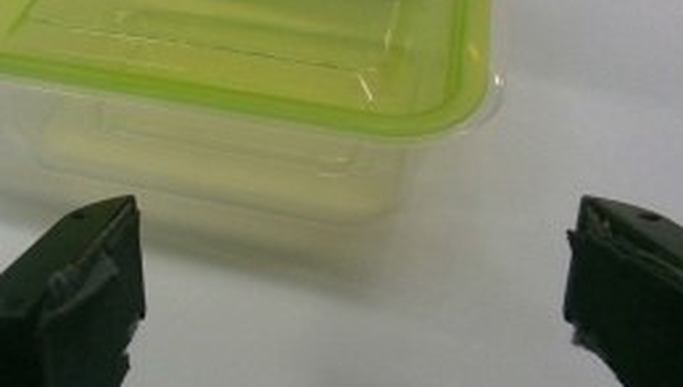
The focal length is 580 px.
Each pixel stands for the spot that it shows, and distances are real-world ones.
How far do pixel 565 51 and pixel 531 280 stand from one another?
10.8 centimetres

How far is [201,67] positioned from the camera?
0.211m

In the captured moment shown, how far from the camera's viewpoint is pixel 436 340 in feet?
0.497

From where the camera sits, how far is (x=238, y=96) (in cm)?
13.1

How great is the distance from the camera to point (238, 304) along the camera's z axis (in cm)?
15.5

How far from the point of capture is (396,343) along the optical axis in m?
0.150

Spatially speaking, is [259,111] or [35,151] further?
[35,151]

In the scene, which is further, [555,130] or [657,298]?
[555,130]

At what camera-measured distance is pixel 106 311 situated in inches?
3.15

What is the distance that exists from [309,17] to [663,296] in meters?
0.186

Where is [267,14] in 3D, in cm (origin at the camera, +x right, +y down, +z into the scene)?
(-3.0, -7.3, 23.3)

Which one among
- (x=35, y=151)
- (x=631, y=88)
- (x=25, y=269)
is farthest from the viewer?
(x=631, y=88)

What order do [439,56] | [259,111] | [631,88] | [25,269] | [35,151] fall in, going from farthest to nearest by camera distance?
[631,88] > [35,151] > [439,56] > [259,111] > [25,269]

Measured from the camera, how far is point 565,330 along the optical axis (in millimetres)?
156

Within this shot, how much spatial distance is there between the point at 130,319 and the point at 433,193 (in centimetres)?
11.4

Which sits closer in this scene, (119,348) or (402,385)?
(119,348)

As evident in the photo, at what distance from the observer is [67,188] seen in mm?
175

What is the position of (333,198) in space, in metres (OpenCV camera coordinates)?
(-0.003, 0.002, 0.178)

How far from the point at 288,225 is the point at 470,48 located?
0.233 feet

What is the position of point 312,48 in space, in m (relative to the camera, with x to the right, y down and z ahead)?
(-0.011, -0.056, 0.220)

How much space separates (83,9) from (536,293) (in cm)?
20.4

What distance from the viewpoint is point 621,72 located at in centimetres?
22.3
